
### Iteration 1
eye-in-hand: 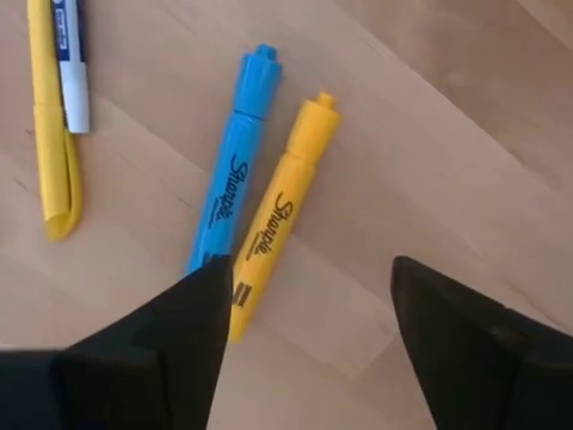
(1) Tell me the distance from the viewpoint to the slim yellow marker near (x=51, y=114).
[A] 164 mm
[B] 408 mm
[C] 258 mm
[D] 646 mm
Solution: A
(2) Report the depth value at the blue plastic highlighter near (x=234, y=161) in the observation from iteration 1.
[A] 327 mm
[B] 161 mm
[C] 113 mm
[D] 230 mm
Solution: B

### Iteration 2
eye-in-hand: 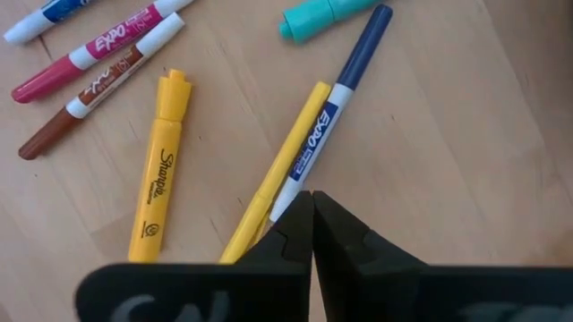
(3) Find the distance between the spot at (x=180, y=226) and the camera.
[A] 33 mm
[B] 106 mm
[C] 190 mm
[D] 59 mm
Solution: C
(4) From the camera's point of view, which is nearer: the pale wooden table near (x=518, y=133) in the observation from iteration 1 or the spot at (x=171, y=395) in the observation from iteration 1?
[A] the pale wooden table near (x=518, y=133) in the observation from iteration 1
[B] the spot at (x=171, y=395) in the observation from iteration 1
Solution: B
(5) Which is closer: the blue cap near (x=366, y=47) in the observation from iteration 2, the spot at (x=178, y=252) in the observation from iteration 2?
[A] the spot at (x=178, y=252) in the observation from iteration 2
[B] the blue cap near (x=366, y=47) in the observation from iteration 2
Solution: B
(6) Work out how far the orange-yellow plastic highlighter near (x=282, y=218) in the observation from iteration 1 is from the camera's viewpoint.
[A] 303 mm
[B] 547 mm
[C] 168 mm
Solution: C
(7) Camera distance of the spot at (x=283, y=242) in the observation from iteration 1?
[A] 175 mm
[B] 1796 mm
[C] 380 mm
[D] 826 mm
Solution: A
